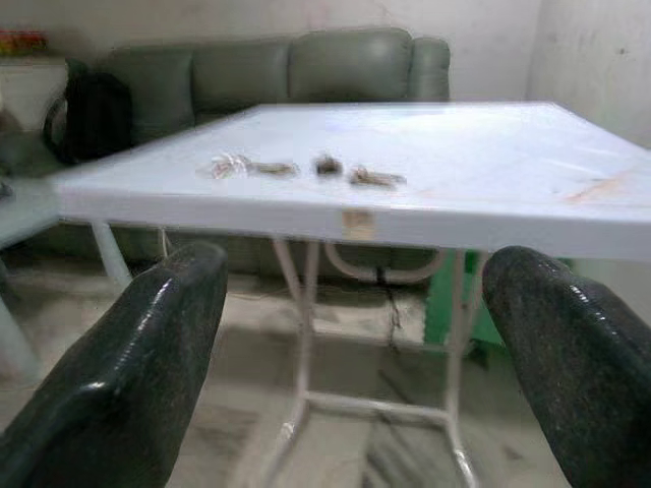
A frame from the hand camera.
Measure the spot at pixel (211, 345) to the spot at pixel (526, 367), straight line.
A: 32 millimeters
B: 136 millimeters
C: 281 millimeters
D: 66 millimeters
D
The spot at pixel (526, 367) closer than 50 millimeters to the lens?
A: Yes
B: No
B
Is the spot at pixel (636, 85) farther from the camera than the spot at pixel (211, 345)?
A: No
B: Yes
B
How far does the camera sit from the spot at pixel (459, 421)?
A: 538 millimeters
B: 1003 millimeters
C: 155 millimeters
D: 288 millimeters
B
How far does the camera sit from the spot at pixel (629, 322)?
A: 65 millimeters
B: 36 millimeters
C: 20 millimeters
A
